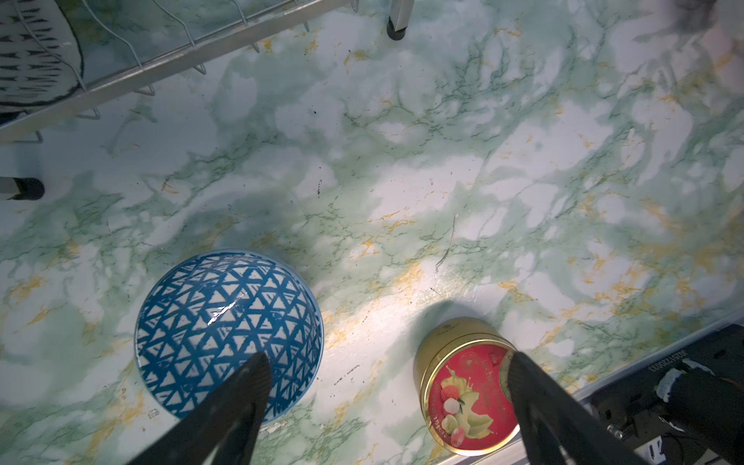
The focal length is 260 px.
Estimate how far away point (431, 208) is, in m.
0.24
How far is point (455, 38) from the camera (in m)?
0.23
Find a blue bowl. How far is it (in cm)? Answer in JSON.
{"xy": [231, 305], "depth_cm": 19.8}
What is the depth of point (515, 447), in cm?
27.4
